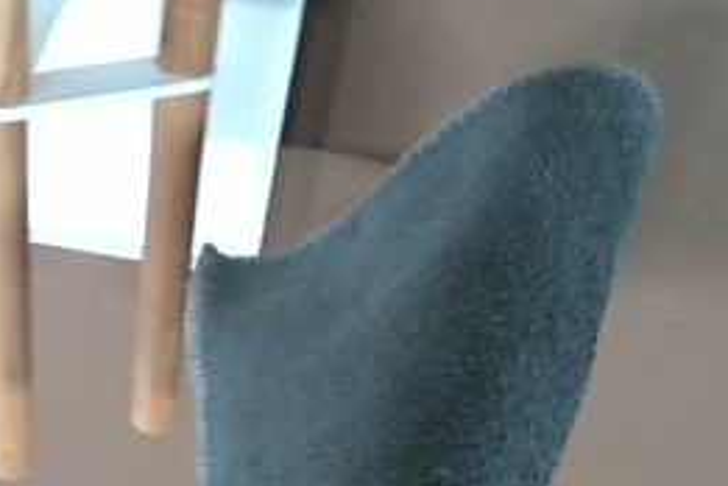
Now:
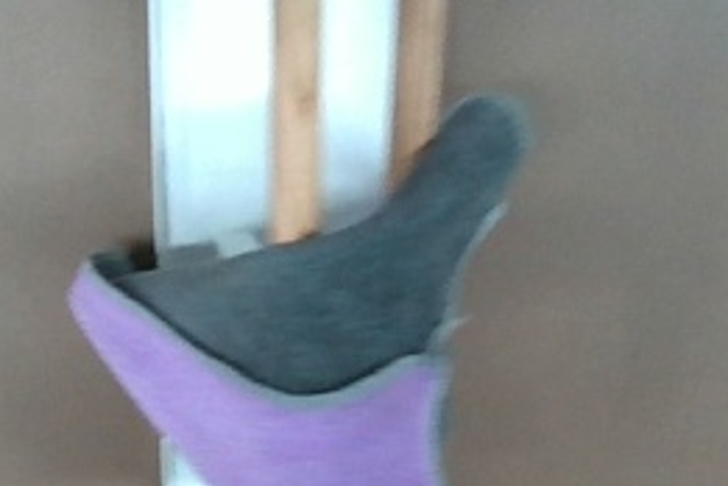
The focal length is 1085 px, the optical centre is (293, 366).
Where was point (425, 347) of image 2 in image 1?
moved
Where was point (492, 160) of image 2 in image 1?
moved
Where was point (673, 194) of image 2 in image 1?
out of view
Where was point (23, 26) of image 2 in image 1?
out of view
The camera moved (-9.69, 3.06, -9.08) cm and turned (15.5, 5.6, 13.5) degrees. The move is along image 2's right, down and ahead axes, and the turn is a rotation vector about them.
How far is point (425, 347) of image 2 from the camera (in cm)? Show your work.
Same point in image 1: it moved, so can't triangulate
Estimated depth ≈ 34.1 cm
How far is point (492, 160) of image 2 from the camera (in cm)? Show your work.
Same point in image 1: it moved, so can't triangulate
Estimated depth ≈ 34.2 cm
